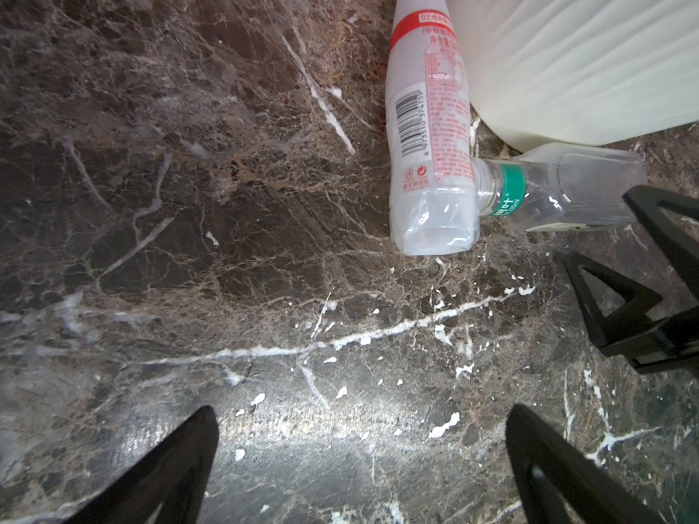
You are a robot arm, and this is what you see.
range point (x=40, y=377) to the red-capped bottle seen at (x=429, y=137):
23.3 centimetres
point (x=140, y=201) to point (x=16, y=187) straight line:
5.0 centimetres
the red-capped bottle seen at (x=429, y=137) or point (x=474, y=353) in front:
the red-capped bottle seen at (x=429, y=137)
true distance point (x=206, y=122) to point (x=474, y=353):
25.0 centimetres
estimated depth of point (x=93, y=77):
15.9 centimetres
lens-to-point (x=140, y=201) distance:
16.5 centimetres
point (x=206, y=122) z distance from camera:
17.8 centimetres
